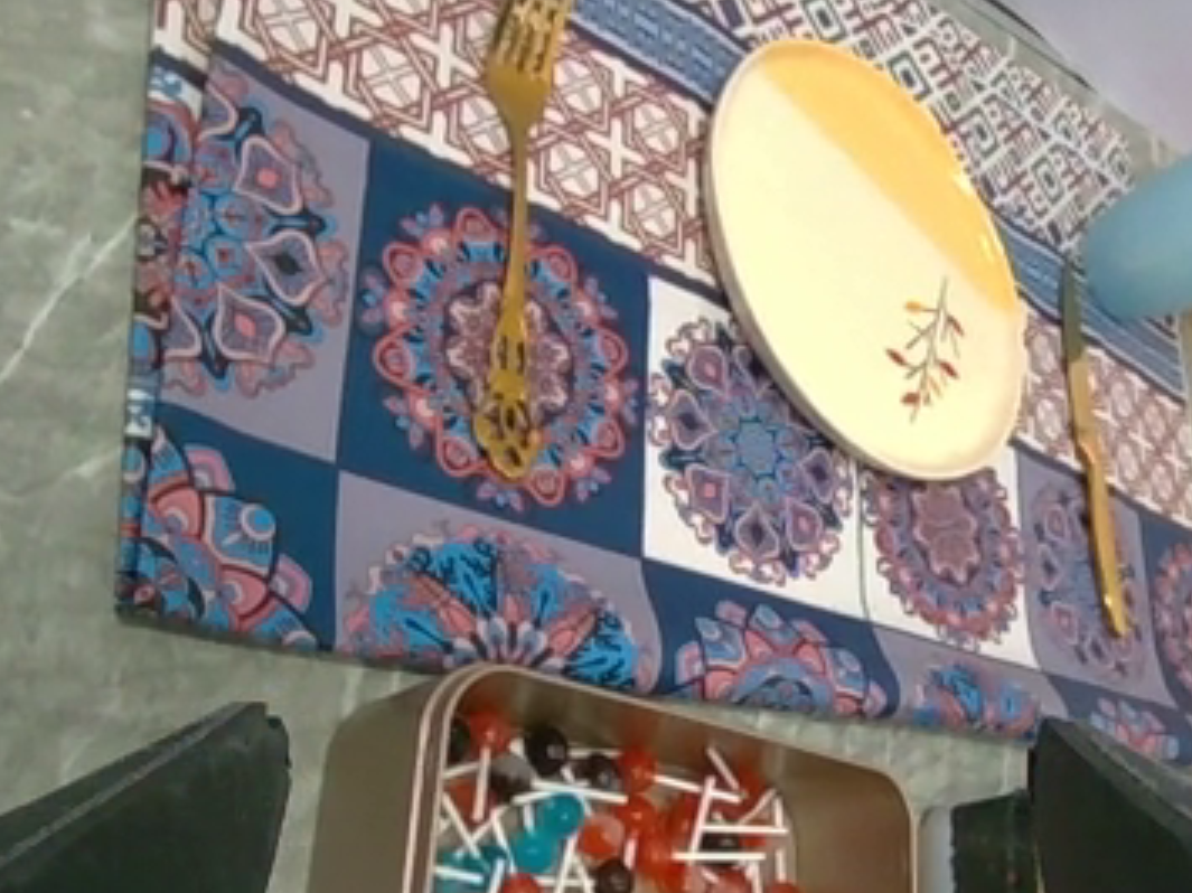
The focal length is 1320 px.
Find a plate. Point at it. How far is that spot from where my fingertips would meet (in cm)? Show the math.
Where the fingertips would meet: at (655, 742), depth ≈ 14.9 cm
Plate: at (864, 266), depth ≈ 58.8 cm
Ahead = object depth − fingertip depth = 58.8 − 14.9 = 43.9 cm
Right of the fingertips ≈ 7.6 cm
Down from the fingertips ≈ -16.0 cm
Distance = √(ahead² + right² + down²) = √(43.9² + 7.6² + (-16.0)²) = 47.3 cm
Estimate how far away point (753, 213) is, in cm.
54.3
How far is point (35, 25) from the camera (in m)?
0.359
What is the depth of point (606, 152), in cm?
50.0
